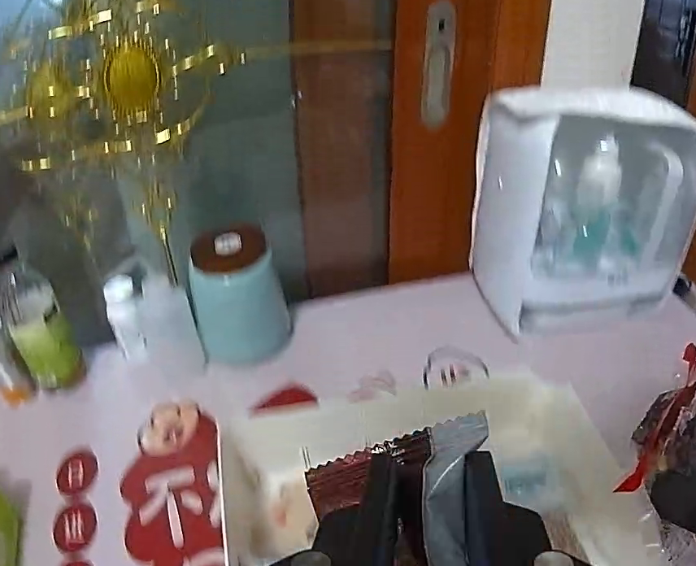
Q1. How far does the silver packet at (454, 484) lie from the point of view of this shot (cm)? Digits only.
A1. 11.1

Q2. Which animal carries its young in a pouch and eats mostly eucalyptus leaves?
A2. The koala

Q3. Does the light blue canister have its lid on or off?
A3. The canister is closed, with its brown lid on.

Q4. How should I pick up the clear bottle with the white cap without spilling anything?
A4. Hold it gently around its body and keep it upright, without squeezing it.

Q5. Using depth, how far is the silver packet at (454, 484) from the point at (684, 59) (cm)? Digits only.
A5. 295.4

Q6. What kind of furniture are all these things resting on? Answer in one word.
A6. Table

